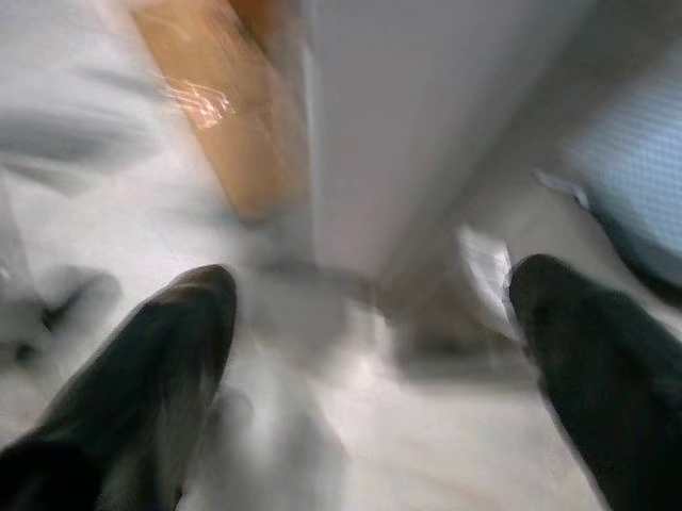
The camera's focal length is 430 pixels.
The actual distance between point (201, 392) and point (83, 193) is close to 88 cm.
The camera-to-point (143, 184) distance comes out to 82 cm.
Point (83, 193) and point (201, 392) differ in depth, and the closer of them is point (201, 392).
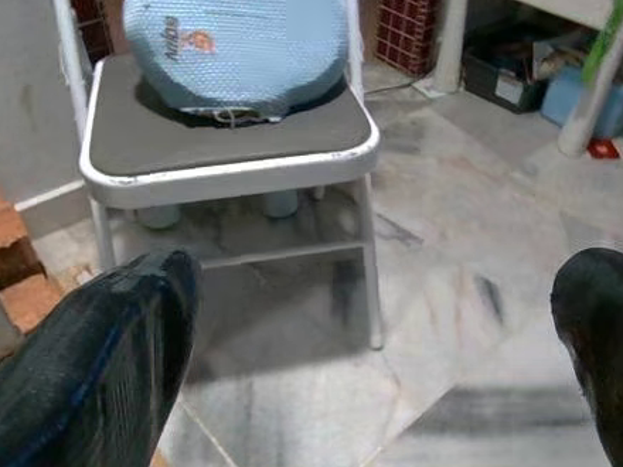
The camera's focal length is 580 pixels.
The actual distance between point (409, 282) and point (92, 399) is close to 104 cm.
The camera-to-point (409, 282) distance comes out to 108 cm.
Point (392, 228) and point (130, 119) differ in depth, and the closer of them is point (130, 119).
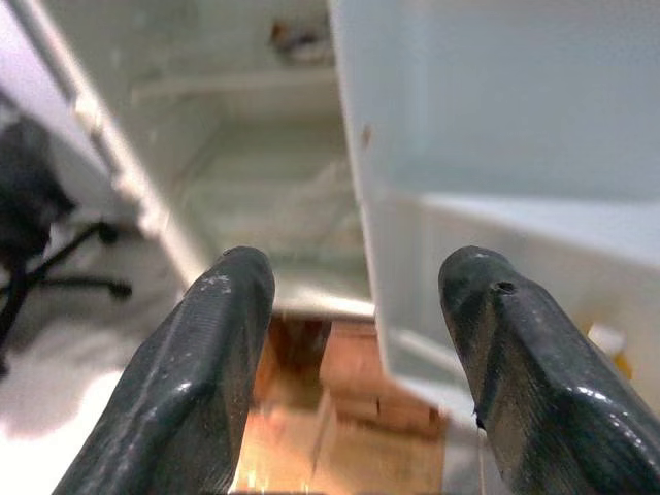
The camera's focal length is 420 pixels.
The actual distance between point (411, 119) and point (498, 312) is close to 34 cm.
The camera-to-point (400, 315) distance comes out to 53 cm.
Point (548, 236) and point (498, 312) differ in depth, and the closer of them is point (498, 312).
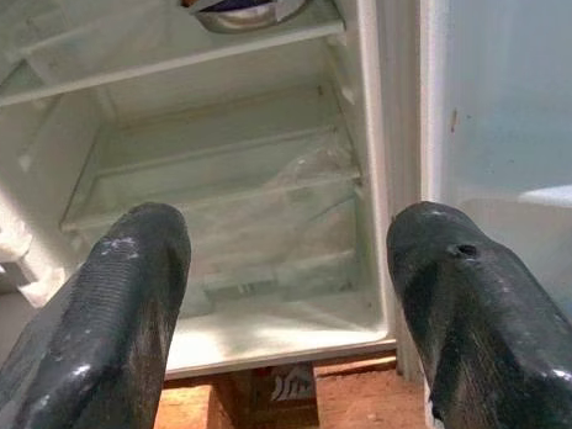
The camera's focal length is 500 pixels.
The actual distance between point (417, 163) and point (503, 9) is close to 10 cm.
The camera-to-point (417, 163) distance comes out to 33 cm.
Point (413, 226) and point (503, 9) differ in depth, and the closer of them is point (413, 226).
